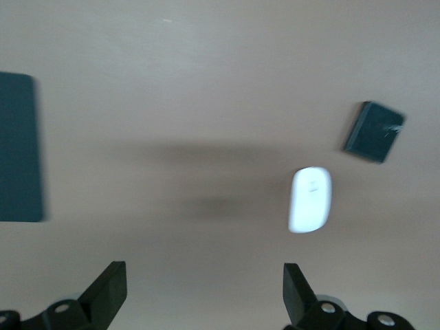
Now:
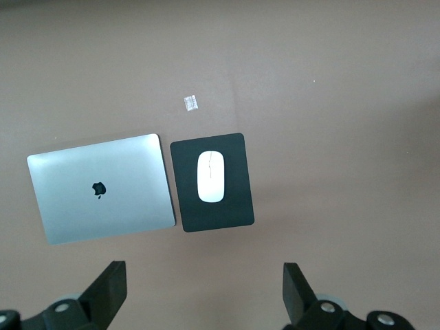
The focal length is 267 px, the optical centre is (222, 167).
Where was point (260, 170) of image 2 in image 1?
[65, 147]
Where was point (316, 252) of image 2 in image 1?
[139, 271]
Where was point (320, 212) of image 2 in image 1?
[151, 221]
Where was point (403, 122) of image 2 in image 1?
[284, 121]
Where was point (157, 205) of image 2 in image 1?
out of view
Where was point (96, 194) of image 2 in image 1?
out of view
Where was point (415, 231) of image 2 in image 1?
[269, 260]
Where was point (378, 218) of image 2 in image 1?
[227, 240]
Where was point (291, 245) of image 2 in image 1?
[104, 258]
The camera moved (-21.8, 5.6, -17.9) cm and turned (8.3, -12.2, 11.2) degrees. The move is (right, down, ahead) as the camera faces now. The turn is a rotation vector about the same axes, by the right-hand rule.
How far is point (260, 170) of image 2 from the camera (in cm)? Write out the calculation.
Same point in image 1: (65, 147)
Lens distortion: small
Corrected for the turn = (65, 147) rotated by (-8.3, 12.2, -11.2) degrees = (136, 209)
Parallax in x = 136 - 260 = -124 px
Pixels from centre = 136 - 222 = -86 px
Depth = (focal length * move right - pixels from centre * move ahead) / parallax = (267 * (-21.8) - (-86) * (-17.9)) / (-124) = (-5820.6 - 1539.4) / (-124) = -7360 / (-124) = 59.4 cm
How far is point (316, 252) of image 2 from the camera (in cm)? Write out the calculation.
Same point in image 1: (139, 271)
Lens distortion: small
Corrected for the turn = (139, 271) rotated by (-8.3, 12.2, -11.2) degrees = (220, 323)
Parallax in x = 220 - 316 = -96 px
Pixels from centre = 220 - 222 = -2 px
Depth = (focal length * move right - pixels from centre * move ahead) / parallax = (267 * (-21.8) - (-2) * (-17.9)) / (-96) = (-5820.6 - 35.8) / (-96) = -5856.4 / (-96) = 61.0 cm
